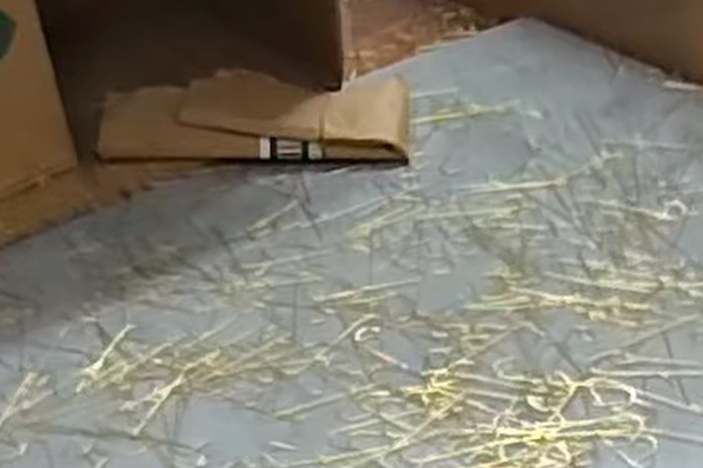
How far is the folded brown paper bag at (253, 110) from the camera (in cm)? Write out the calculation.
Endpoints: (101, 114), (411, 116)
True size ~ 20.0 cm
Size in the image = sqrt((411 - 101)**2 + (116 - 114)**2) = 310 px
Focal length ~ 1070 px
Distance = focal length * true size / size in the image = 1070 * 20.0 / 310 = 69.0 cm
